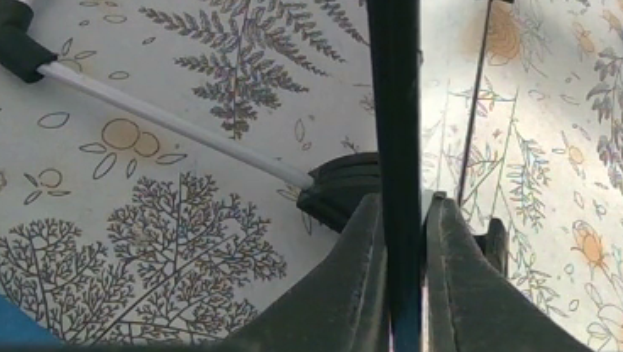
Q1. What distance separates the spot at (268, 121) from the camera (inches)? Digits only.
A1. 9.7

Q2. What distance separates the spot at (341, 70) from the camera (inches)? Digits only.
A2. 10.9

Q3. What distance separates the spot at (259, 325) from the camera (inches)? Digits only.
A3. 3.4

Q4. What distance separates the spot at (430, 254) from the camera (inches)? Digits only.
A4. 4.3

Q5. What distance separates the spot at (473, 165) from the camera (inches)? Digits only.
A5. 11.3

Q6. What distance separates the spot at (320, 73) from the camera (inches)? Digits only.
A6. 10.6

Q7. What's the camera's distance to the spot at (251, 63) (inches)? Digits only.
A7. 10.1

